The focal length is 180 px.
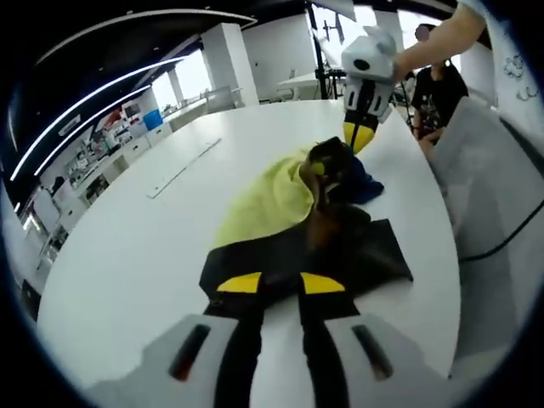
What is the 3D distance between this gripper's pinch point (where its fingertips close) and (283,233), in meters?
0.047

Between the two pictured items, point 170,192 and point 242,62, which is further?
point 242,62

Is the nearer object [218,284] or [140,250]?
[218,284]

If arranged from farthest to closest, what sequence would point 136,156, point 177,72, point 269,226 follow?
point 177,72, point 136,156, point 269,226

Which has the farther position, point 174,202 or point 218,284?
point 174,202

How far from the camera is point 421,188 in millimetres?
220

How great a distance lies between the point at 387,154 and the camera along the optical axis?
1.001 feet

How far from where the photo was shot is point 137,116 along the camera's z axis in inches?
136.29

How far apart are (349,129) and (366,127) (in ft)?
0.089

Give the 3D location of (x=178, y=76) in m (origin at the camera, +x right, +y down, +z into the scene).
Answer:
(-3.442, -4.165, 4.321)

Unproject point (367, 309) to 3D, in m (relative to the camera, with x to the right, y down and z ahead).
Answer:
(0.082, 0.102, 0.127)

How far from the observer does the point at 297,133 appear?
1.464 feet

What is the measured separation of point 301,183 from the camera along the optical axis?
186 millimetres

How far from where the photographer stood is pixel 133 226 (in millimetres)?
293

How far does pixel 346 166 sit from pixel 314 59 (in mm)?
5069

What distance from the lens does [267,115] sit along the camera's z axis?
663 millimetres

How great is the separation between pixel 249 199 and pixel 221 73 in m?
4.822

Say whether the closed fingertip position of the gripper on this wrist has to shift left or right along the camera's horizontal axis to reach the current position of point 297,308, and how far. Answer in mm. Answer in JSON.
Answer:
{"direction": "right", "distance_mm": 20}

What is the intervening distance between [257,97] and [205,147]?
4643 mm

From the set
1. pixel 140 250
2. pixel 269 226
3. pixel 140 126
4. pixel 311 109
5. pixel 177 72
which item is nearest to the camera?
pixel 269 226

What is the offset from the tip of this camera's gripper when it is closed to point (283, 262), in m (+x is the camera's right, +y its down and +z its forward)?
(0.006, 0.004, 0.023)

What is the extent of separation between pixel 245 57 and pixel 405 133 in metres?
4.923

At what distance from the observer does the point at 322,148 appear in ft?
0.622

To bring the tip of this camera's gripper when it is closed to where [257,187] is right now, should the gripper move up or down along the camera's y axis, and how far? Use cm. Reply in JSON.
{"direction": "up", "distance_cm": 6.3}

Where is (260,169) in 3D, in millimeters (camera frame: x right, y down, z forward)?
(-36, -57, 343)

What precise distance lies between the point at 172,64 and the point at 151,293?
699.7cm

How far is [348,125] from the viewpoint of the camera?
239 millimetres
